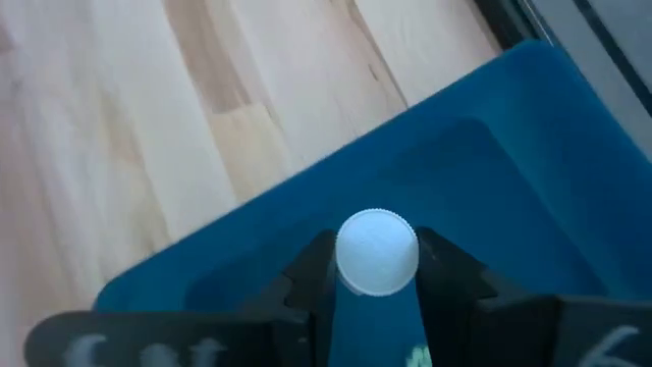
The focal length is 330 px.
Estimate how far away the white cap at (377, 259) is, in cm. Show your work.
Actual size ≈ 2.6 cm
Edges: (373, 209), (380, 296)
Apparent size = √((380 − 373)² + (296 − 209)²) = 87 px
Depth = focal length × actual size ÷ apparent size = 330 × 2.6 ÷ 87 = 9.9 cm
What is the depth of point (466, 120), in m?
0.245
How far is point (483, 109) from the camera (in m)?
0.238
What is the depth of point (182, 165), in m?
0.206
